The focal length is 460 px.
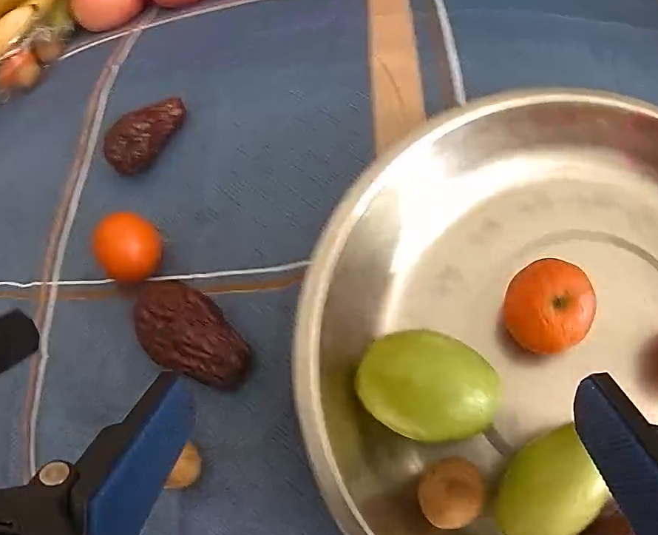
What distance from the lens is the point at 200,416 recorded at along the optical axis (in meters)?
0.19

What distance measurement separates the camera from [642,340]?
0.16 meters

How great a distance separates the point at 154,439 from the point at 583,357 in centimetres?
16.3

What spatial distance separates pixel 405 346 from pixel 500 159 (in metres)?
0.10

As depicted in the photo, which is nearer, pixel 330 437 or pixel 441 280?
pixel 330 437

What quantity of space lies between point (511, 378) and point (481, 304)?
0.03 m

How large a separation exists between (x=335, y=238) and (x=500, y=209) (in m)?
0.08

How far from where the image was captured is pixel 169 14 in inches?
12.72

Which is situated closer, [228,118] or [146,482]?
[146,482]

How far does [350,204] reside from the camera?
179mm

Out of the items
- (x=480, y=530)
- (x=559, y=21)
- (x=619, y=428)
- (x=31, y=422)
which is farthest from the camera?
(x=559, y=21)

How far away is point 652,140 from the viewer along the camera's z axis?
0.565 ft

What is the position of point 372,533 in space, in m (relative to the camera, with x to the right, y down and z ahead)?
(0.012, 0.087, 0.130)

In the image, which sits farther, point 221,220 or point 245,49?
point 245,49

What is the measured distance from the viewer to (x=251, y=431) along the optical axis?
0.597 feet

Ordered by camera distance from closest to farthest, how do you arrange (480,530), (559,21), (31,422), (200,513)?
(480,530), (200,513), (31,422), (559,21)

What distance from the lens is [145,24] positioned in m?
0.33

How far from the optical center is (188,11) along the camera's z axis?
12.51 inches

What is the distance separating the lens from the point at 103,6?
313mm

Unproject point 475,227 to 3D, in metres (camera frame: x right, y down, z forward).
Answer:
(0.066, -0.018, 0.197)

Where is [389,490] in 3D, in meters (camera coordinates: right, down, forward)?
(0.020, 0.082, 0.151)

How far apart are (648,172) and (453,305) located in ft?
0.40

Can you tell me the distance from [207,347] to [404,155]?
0.11m
